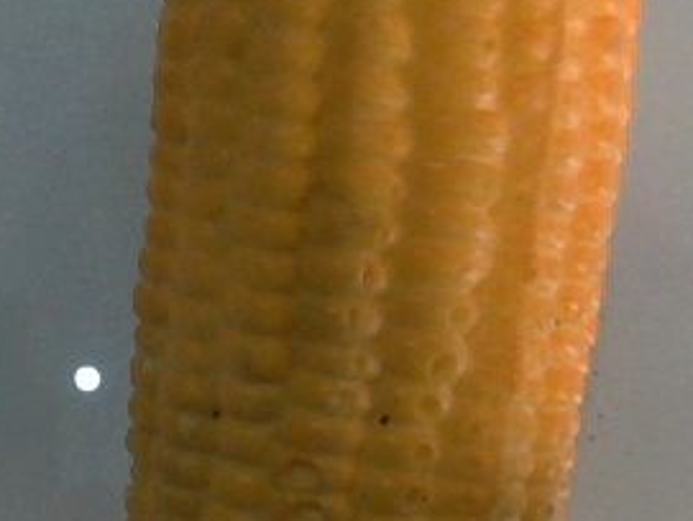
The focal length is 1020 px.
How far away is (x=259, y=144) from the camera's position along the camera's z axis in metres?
0.09

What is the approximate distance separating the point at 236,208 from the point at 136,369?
0.87 inches

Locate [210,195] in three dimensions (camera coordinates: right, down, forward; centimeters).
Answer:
(-1.2, -0.6, 9.4)

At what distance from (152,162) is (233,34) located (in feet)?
0.06

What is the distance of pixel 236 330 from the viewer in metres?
0.09

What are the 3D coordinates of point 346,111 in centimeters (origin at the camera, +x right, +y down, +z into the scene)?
(0.0, -1.2, 8.8)

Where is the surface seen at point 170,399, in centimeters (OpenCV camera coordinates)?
(-1.7, 1.3, 9.6)

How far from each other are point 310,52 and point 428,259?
20 mm

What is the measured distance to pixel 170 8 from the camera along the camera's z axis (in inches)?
3.92

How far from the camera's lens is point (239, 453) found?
0.09 meters

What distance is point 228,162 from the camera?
0.303 ft

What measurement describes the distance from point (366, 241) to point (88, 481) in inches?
2.74

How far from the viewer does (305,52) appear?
0.292 feet

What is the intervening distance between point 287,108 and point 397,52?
1.0cm

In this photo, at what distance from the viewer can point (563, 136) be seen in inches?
3.63

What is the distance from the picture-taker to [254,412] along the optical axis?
0.299 ft

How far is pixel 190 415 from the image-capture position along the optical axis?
0.309 ft
